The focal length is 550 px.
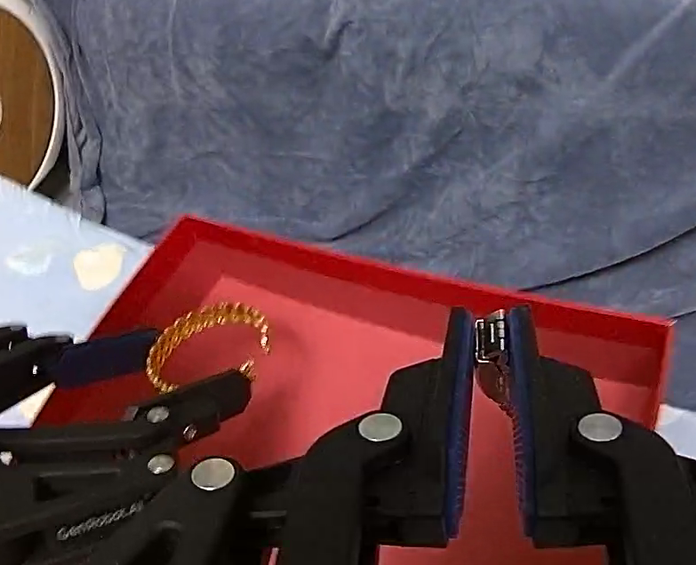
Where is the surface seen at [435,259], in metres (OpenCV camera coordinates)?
(0.118, -0.031, 0.735)

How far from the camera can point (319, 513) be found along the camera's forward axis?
68 millimetres

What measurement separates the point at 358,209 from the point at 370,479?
2.408 feet

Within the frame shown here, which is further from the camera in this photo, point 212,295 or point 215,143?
point 215,143

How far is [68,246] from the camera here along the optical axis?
37.4 centimetres

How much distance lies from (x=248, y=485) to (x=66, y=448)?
9.0 centimetres

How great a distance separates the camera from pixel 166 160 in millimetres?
1014

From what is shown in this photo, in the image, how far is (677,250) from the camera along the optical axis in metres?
0.531

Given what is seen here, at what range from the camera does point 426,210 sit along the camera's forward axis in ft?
2.354

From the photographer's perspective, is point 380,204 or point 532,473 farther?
point 380,204

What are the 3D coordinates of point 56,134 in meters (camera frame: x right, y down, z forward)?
(-0.686, -0.290, 1.097)

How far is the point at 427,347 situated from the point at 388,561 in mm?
97

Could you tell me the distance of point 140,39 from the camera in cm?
85.3

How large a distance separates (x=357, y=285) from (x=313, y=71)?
541mm

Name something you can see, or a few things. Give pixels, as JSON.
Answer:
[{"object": "silver metal link band", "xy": [491, 344]}, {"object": "cuff", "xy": [204, 339]}]

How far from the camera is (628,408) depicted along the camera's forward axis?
193mm

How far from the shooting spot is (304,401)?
248 millimetres

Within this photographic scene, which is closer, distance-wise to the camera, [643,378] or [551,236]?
[643,378]
